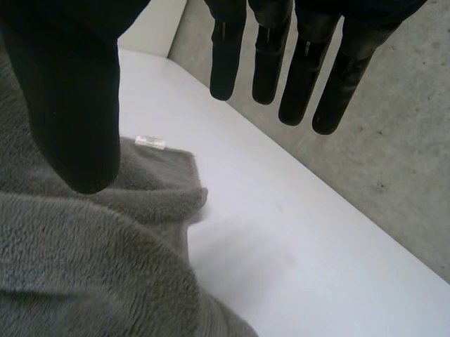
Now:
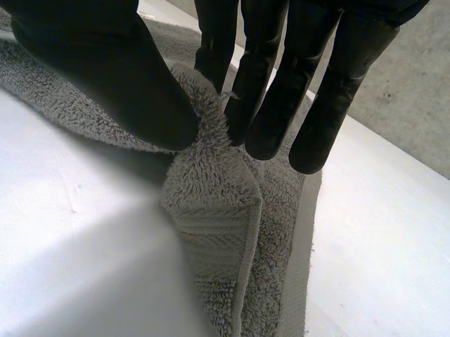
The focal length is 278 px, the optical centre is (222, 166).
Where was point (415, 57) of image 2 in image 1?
[406, 155]
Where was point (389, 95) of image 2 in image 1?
[382, 185]
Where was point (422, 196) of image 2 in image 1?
[402, 304]
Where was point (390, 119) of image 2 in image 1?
[383, 207]
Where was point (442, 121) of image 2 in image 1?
[431, 218]
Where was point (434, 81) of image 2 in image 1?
[423, 179]
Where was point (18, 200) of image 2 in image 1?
out of view
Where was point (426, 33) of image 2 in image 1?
[416, 136]
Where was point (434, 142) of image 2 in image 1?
[424, 237]
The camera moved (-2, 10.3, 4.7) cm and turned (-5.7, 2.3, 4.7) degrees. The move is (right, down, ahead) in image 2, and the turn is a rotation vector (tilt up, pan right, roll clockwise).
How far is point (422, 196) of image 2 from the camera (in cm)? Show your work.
Match in image 1: (402, 304)
Lens distortion: small
Without the rotation = (402, 304) rotated by (5.7, -2.3, -4.7) degrees = (389, 255)
Shift in y = 255 - 196 = 59 px
Pixels from centre = 255 - 166 = 89 px
Depth = (focal length * move down - pixels from centre * move ahead) / shift = (278 * 10.3 - 89 * 4.7) / 59 = (2863.4 - 418.3) / 59 = 2445.1 / 59 = 41.4 cm
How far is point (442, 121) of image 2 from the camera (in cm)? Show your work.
Match in image 1: (431, 218)
Lens distortion: small
Without the rotation = (431, 218) rotated by (5.7, -2.3, -4.7) degrees = (414, 173)
Shift in y = 173 - 121 = 52 px
Pixels from centre = 173 - 166 = 7 px
Depth = (focal length * move down - pixels from centre * move ahead) / shift = (278 * 10.3 - 7 * 4.7) / 52 = (2863.4 - 32.9) / 52 = 2830.5 / 52 = 54.4 cm
